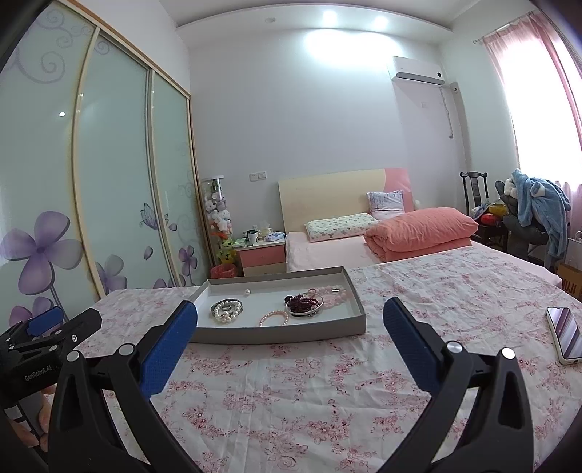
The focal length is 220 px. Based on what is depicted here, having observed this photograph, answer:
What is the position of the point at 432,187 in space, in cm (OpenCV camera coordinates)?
(179.7, -61.2, 238.6)

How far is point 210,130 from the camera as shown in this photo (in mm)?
2229

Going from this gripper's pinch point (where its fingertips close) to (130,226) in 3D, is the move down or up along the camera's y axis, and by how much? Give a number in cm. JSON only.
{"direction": "up", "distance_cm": 9.7}

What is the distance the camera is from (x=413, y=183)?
93.47 inches

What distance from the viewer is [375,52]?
2.023 metres

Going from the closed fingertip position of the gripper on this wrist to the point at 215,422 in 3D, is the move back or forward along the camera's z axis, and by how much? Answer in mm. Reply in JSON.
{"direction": "forward", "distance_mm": 42}

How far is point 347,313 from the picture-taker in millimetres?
360

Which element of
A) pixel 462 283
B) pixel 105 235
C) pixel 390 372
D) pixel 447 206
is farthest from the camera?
pixel 447 206

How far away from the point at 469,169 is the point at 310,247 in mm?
2585

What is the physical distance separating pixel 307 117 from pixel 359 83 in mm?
816

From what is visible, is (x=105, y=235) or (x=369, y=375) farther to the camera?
(x=105, y=235)

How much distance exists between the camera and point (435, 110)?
2177 mm

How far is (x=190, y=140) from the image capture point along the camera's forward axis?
2.184 metres

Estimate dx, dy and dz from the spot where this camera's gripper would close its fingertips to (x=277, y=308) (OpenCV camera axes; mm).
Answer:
(-27, 101, 286)

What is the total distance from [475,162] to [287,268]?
9.326 feet

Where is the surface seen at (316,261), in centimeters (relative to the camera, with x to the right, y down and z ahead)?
(17.4, 17.3, 151.9)

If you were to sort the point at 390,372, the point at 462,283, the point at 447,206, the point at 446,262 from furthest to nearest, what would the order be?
the point at 447,206, the point at 446,262, the point at 462,283, the point at 390,372

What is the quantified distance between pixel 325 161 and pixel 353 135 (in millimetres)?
444

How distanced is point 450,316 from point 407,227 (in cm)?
105.3

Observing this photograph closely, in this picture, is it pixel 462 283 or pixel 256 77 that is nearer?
pixel 462 283

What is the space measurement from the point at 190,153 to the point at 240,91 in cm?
92.7

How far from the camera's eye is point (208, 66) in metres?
2.045

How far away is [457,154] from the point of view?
90.38 inches

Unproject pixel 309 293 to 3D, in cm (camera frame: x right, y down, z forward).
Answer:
(3.8, 11.3, 43.5)

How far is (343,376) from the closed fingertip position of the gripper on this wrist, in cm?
17.7

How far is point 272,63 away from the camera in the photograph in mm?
2070

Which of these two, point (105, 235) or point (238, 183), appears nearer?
point (105, 235)
